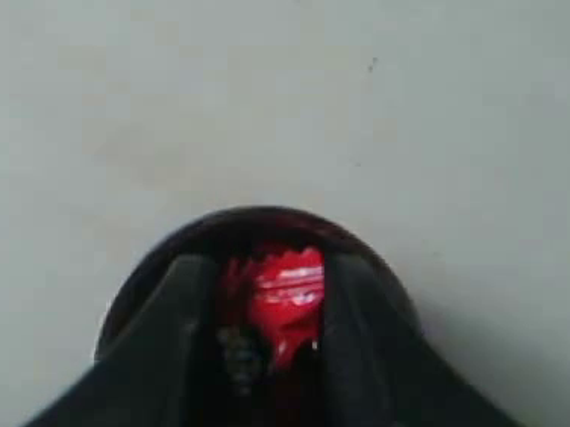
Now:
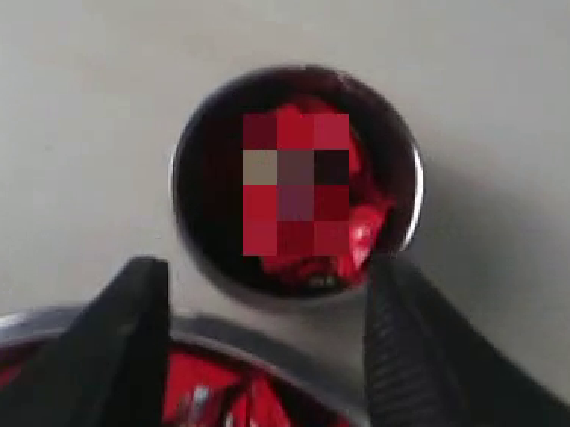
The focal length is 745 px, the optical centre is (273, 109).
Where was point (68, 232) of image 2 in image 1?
[7, 407]
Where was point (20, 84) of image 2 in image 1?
out of view
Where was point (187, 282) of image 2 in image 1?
out of view
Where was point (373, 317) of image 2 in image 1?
on the gripper
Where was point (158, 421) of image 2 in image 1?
on the gripper
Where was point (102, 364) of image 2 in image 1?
on the gripper
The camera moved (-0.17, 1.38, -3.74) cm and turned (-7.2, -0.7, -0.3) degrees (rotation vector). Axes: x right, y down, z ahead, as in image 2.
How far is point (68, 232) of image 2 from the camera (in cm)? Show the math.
Match in image 1: (7, 407)
Lens distortion: small
Without the rotation = (7, 407) rotated by (7.2, 0.7, 0.3) degrees = (26, 301)
Disparity in y = 301 - 232 = 69 px
Pixels from centre = 301 - 109 = 192 px
Depth = (focal length · move down - pixels from centre · move ahead) / disparity = (745 · 1.38 - 192 · (-3.74)) / 69 = (1028.1 - (-718.08)) / 69 = 1746.18 / 69 = 25.3 cm
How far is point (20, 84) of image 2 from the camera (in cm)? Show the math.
Match in image 1: out of view, so can't triangulate
Depth ≈ 27.0 cm
